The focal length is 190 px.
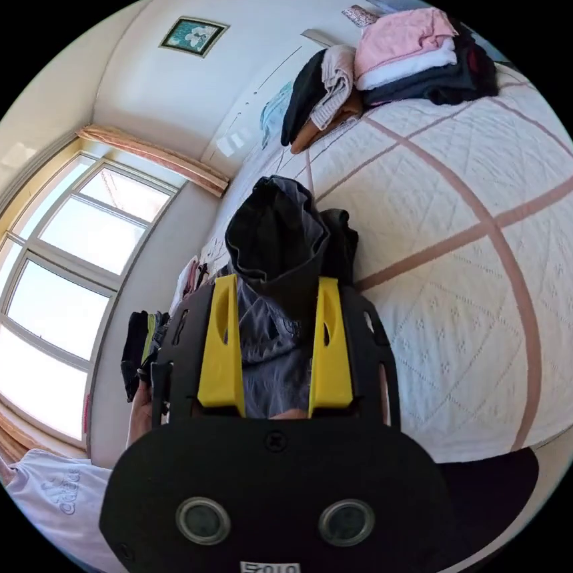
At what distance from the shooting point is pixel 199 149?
5.800ft

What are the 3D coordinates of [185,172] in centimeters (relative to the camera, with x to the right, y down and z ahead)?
(-111.9, -131.2, 171.8)

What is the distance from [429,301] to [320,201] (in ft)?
0.790

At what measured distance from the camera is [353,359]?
70 mm

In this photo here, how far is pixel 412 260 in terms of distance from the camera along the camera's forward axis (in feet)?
0.452

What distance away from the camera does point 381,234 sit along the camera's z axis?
0.174m

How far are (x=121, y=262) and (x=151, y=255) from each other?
13.75 inches

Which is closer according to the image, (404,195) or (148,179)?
(404,195)

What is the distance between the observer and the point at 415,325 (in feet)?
0.392

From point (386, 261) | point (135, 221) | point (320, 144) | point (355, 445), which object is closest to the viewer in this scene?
point (355, 445)

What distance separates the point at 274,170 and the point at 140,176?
2.189 metres

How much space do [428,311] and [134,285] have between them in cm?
170.4

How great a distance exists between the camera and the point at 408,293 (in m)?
0.133

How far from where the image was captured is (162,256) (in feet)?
4.613

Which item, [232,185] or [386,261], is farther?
[232,185]

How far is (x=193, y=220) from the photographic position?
1707mm

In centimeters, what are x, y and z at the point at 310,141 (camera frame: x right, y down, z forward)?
(7.2, -42.5, 45.3)

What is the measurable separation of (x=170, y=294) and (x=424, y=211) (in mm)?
1599

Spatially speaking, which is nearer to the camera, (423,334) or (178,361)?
(178,361)

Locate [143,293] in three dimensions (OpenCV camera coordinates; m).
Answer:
(-1.122, 0.037, 1.212)

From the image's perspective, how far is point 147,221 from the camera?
1580 mm

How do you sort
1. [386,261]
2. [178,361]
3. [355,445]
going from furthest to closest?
[386,261] > [178,361] > [355,445]

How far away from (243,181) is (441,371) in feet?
4.906
